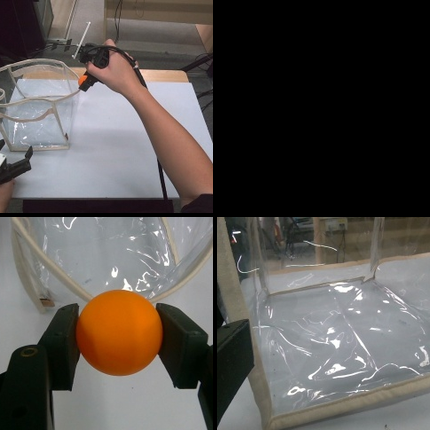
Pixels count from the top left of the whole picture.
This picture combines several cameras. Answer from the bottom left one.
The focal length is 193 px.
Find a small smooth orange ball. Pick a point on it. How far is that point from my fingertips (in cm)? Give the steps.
Where the fingertips would meet: at (118, 338), depth ≈ 11.2 cm
Small smooth orange ball: at (119, 332), depth ≈ 8.7 cm
Ahead = object depth − fingertip depth = 8.7 − 11.2 = -2.5 cm
Right of the fingertips ≈ -0.2 cm
Down from the fingertips ≈ -0.4 cm
Straight-line distance = √(ahead² + right² + down²) = √((-2.5)² + (-0.2)² + (-0.4)²) = 2.5 cm
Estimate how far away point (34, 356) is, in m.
0.071
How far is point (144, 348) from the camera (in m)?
0.089
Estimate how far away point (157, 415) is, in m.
0.306
